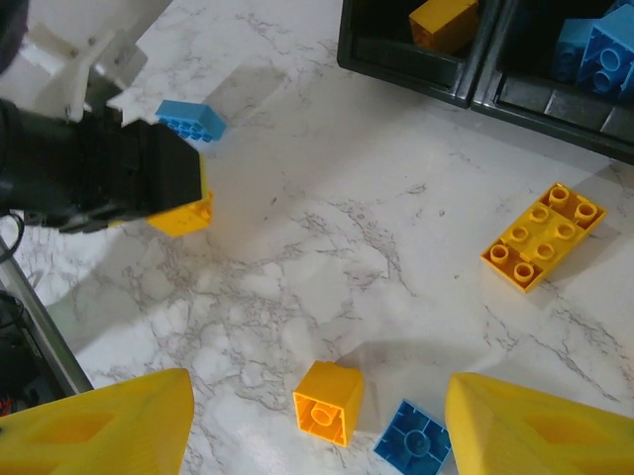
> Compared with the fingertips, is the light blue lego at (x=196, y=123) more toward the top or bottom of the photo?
top
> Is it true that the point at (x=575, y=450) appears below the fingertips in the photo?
yep
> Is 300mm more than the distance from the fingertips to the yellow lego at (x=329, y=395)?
yep
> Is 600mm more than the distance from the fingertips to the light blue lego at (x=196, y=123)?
yep
